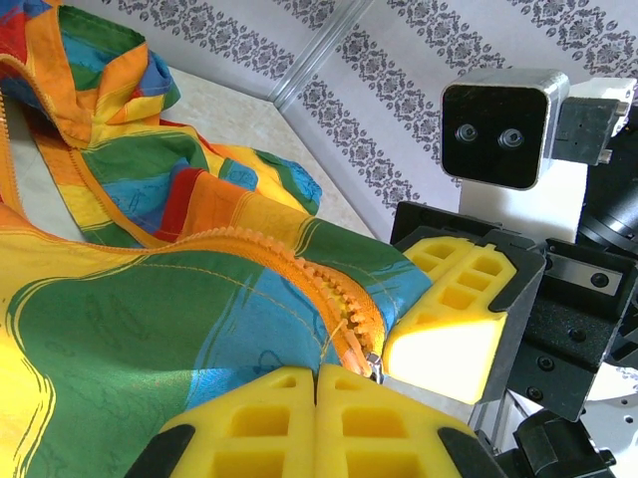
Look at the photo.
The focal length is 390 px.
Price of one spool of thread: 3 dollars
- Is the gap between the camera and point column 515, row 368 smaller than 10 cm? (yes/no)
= No.
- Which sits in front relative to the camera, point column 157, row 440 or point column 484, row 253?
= point column 157, row 440
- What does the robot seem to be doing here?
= It seems to be handling the zipper on a colourful piece of fabric.
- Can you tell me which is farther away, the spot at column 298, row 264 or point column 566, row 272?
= point column 566, row 272
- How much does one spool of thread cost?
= One spool of thread costs 3 dollars.
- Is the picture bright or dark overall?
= The picture is bright overall, with some very bright patches.
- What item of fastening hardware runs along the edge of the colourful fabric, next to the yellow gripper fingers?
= Zipper
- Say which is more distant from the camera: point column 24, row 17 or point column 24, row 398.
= point column 24, row 17
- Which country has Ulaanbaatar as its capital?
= Mongolia
